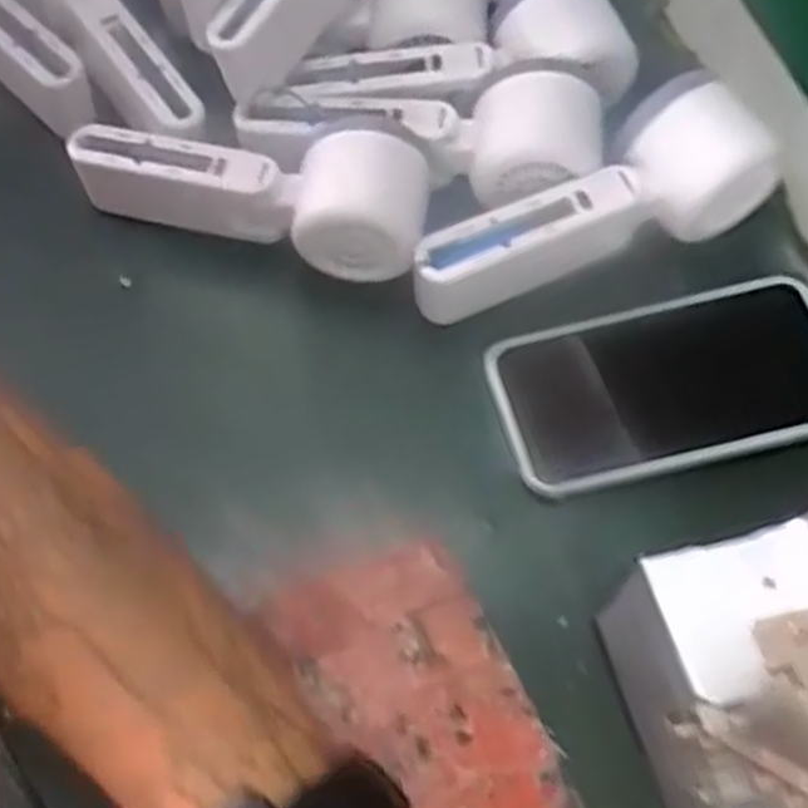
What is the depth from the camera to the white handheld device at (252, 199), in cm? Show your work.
Edge pixels: (86, 194), (429, 199)
Real size across the view ~ 16.2 cm
Size in pixels = sqrt((429 - 86)**2 + (199 - 194)**2) = 343 px
Focal length ~ 980 px
Distance from the camera = focal length * real size / size in pixels = 980 * 16.2 / 343 = 46.3 cm
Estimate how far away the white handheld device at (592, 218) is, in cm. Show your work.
Edge pixels: (432, 322), (755, 116)
Real size across the view ~ 16.9 cm
Size in pixels = sqrt((755 - 432)**2 + (322 - 116)**2) = 383 px
Distance from the camera = focal length * real size / size in pixels = 980 * 16.9 / 383 = 43.2 cm
